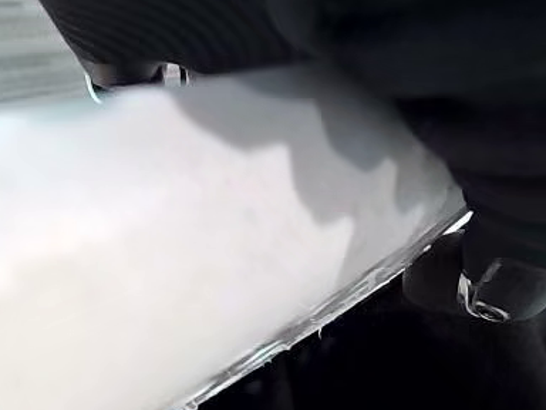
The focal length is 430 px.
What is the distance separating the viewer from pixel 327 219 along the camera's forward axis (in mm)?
70

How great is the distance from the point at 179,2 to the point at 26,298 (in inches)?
1.89

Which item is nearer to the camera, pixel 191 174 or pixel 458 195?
pixel 191 174

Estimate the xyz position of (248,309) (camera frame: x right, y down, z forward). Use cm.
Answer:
(-0.4, 1.6, 6.6)

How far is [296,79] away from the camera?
6.3cm

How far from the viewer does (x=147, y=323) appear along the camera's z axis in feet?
0.19

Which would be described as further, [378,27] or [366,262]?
[366,262]

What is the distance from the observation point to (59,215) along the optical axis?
0.05 meters

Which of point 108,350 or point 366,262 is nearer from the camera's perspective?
point 108,350

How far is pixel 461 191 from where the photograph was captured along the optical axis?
0.08 meters

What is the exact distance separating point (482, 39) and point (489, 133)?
13mm

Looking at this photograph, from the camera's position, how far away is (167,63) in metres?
0.10

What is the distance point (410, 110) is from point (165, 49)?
1.85 inches

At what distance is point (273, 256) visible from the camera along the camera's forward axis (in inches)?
2.64

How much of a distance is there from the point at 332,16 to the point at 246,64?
0.03m

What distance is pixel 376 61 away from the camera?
56mm

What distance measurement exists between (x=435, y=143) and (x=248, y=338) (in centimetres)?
4.2

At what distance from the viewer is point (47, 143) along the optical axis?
0.06 meters

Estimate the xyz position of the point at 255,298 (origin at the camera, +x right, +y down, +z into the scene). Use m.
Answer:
(-0.003, 0.015, 0.067)

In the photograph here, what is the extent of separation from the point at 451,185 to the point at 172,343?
56mm

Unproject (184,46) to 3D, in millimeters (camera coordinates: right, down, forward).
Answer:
(-15, -27, 83)
